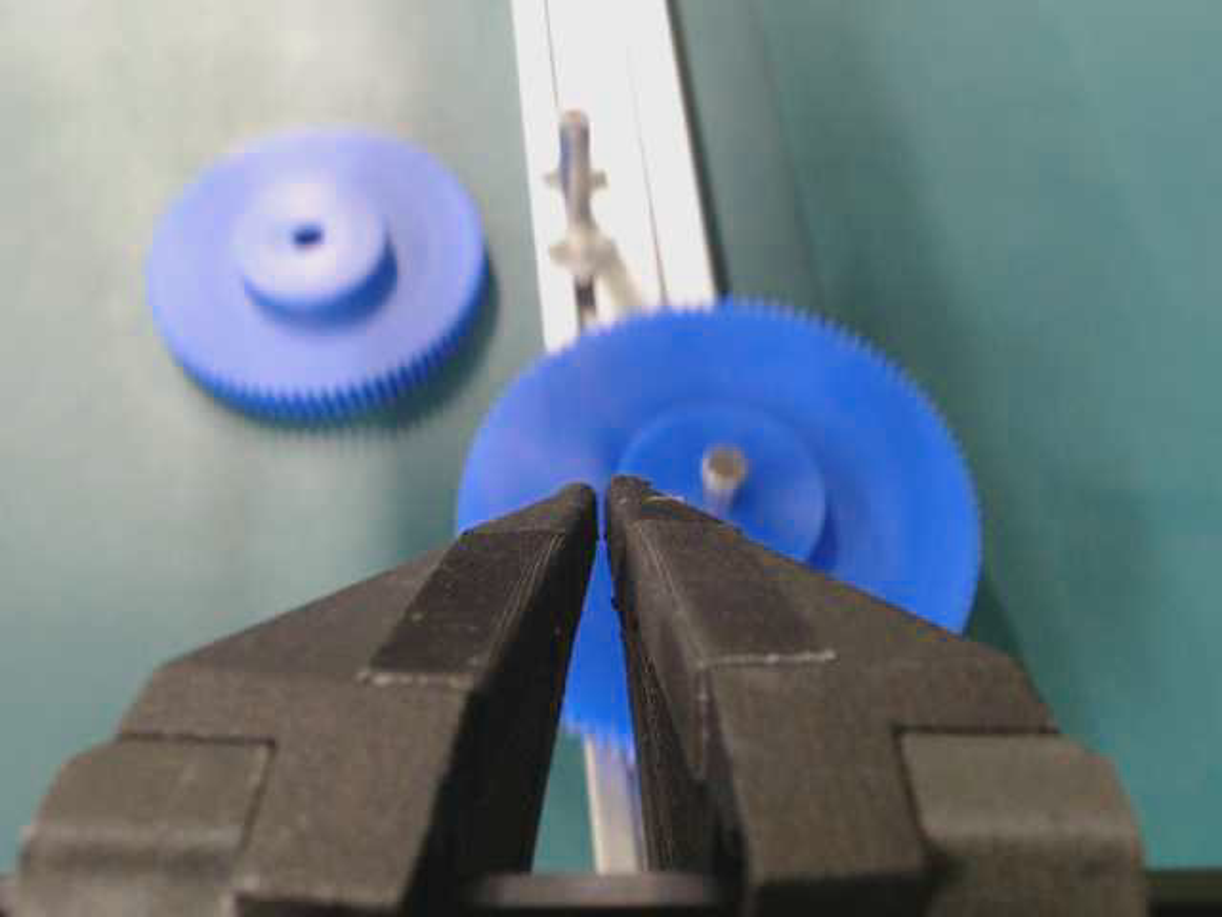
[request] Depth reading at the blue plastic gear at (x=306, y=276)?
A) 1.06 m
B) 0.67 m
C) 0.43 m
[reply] C) 0.43 m
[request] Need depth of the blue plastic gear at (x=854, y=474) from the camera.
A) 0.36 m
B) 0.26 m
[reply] A) 0.36 m
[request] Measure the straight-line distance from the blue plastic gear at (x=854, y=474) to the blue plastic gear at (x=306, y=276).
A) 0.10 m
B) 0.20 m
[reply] B) 0.20 m
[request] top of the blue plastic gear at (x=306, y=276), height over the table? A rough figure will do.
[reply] 0.03 m
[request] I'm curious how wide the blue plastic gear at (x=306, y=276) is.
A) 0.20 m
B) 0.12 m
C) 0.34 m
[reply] B) 0.12 m
